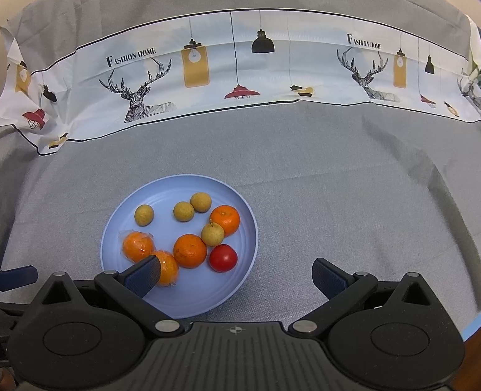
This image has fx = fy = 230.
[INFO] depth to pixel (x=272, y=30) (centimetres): 46.4
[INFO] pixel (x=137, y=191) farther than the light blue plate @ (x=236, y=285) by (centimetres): 8.1
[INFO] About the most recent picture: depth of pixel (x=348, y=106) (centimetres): 46.9
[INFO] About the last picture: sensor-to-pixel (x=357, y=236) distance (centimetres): 27.9
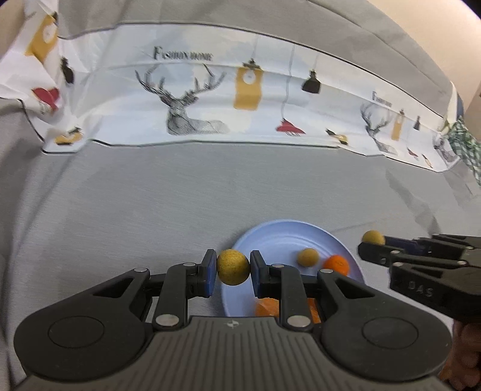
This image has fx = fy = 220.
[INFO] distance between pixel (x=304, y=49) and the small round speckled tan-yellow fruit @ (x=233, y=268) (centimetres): 53.7
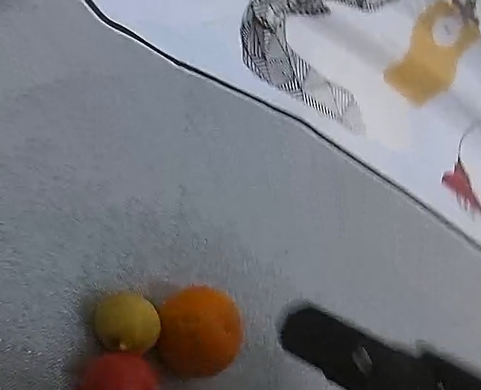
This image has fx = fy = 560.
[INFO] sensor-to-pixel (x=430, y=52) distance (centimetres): 49.6
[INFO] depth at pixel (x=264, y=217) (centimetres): 32.3
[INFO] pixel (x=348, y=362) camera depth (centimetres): 16.8
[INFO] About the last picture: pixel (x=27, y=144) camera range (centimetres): 24.0
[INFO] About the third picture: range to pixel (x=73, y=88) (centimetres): 27.3
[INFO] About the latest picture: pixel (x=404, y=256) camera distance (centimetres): 40.7
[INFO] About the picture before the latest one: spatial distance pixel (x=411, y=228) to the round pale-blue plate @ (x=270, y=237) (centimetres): 37.2
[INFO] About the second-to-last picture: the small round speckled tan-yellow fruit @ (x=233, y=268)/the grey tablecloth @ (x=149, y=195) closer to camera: small round speckled tan-yellow fruit
